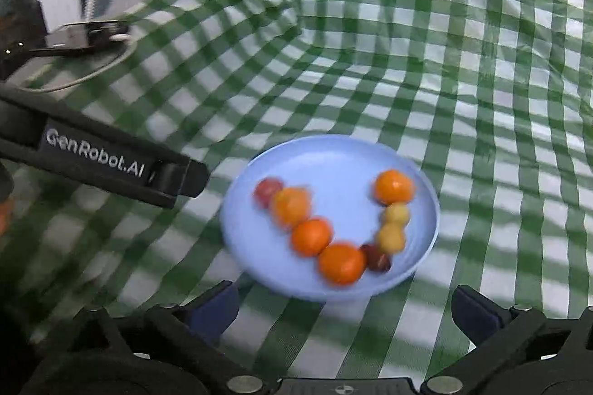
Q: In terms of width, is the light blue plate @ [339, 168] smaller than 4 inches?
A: No
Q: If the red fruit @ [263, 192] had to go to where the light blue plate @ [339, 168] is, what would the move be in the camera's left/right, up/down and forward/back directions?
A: 2.8 inches to the right, 1.1 inches up, 2.0 inches forward
